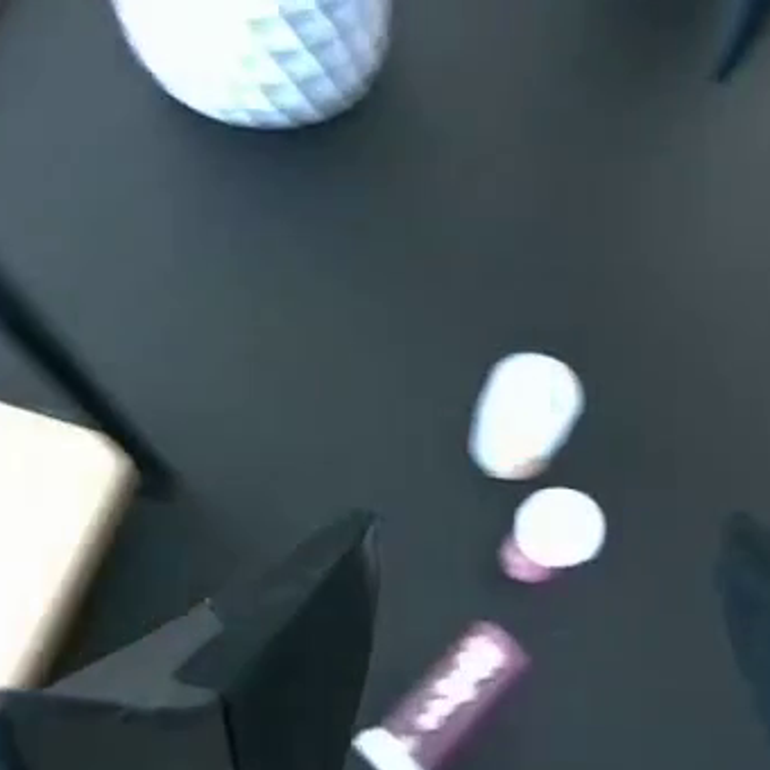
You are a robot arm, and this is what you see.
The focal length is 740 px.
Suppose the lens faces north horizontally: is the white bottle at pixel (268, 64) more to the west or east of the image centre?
west
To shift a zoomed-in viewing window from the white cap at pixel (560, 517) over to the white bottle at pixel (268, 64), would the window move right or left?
left
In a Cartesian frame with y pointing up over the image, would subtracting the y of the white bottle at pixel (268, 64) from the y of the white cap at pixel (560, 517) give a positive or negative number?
negative
